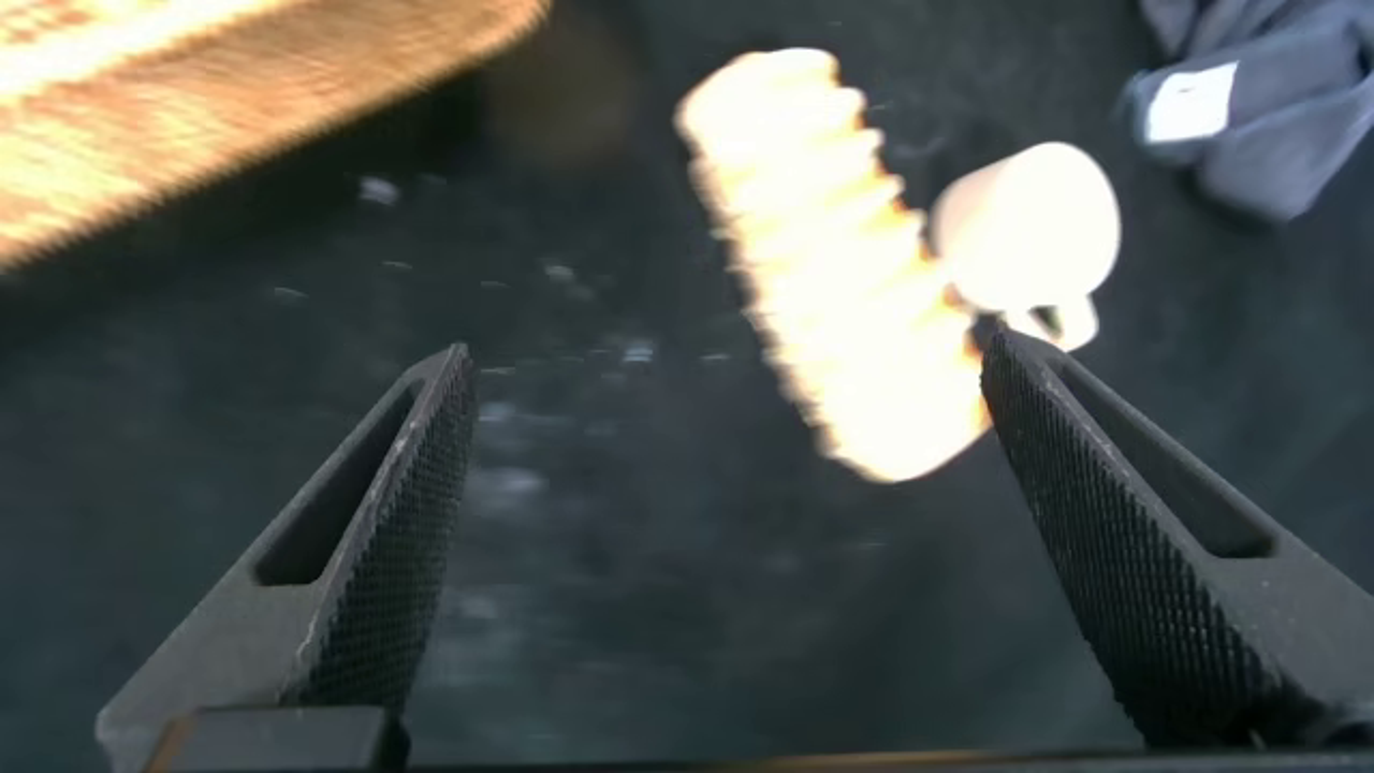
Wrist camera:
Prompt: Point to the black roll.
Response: I don't see the black roll anywhere in the frame.

